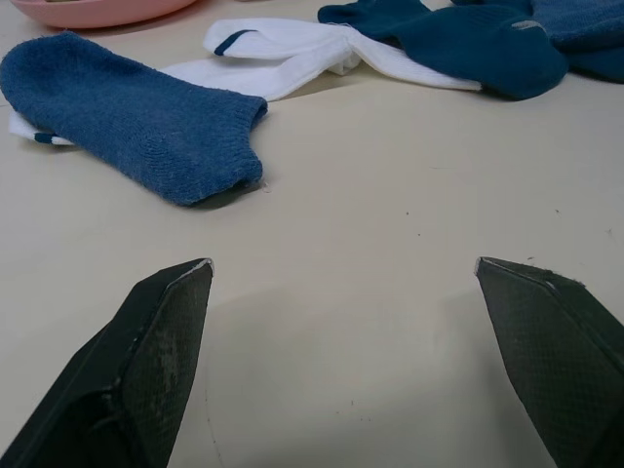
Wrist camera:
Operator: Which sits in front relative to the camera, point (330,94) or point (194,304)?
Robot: point (194,304)
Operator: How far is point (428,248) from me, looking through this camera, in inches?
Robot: 5.3 inches
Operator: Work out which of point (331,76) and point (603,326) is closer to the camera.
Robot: point (603,326)
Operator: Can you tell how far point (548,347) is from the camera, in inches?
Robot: 2.8 inches
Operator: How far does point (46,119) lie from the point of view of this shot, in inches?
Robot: 7.8 inches
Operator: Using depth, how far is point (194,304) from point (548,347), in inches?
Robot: 2.8 inches
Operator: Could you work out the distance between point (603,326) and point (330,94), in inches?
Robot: 7.7 inches
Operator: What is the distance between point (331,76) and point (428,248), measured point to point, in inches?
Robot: 6.1 inches
